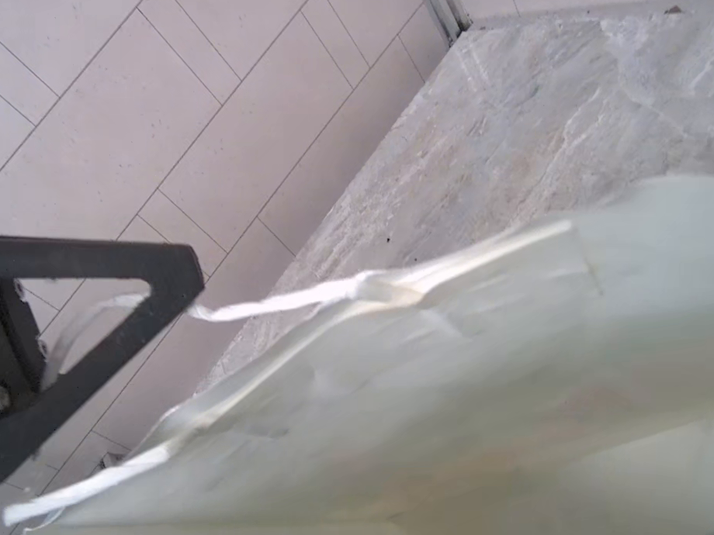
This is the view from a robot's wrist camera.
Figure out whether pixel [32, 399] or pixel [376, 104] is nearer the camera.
Pixel [32, 399]
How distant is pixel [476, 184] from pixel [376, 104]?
25.8 cm
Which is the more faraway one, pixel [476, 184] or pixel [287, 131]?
Pixel [287, 131]
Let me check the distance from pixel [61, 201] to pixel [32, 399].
47.8 cm
